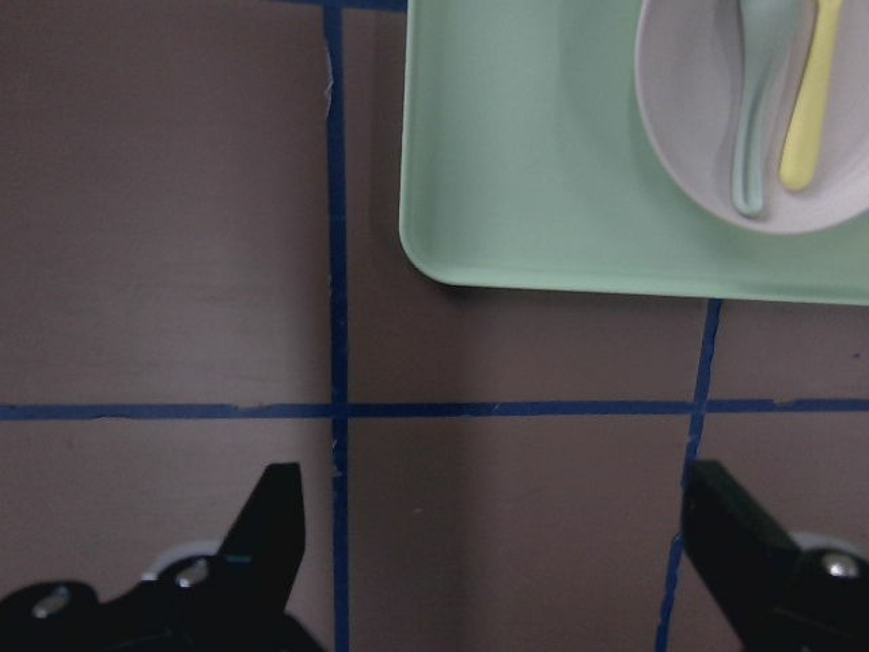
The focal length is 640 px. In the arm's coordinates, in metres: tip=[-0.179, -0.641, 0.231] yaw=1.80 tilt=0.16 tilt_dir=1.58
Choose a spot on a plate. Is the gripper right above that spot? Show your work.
Plate: pixel (689, 41)
Where the gripper would land: (413, 298)
Offset right in the image ~ 0.157 m
Offset up in the image ~ 0.142 m
Image right, in the arm's axes = (cos(yaw), sin(yaw)) = (cos(1.80), sin(1.80)) = (-0.227, 0.974)
Image up, in the arm's axes = (-sin(yaw), cos(yaw)) = (-0.974, -0.227)
Move = offset right * image right + offset up * image up = 0.157 * (-0.227, 0.974) + 0.142 * (-0.974, -0.227) = (-0.174, 0.121) m
Target = tip + move = (-0.179, -0.641) + (-0.174, 0.121) = (-0.353, -0.520) m
Distance to move = sqrt((-0.174)**2 + 0.121**2) = 0.212 m
Lined up (within 0.02 m)? 0.212 >= 0.02, so no
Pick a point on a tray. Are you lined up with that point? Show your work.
Tray: pixel (535, 184)
Where the gripper would land: (413, 298)
Offset right in the image ~ 0.073 m
Offset up in the image ~ 0.065 m
Image right, in the arm's axes = (cos(yaw), sin(yaw)) = (cos(1.80), sin(1.80)) = (-0.227, 0.974)
Image up, in the arm's axes = (-sin(yaw), cos(yaw)) = (-0.974, -0.227)
Move = offset right * image right + offset up * image up = 0.073 * (-0.227, 0.974) + 0.065 * (-0.974, -0.227) = (-0.080, 0.056) m
Target = tip + move = (-0.179, -0.641) + (-0.080, 0.056) = (-0.259, -0.585) m
Distance to move = sqrt((-0.080)**2 + 0.056**2) = 0.098 m
Lined up (within 0.02 m)? 0.098 >= 0.02, so no
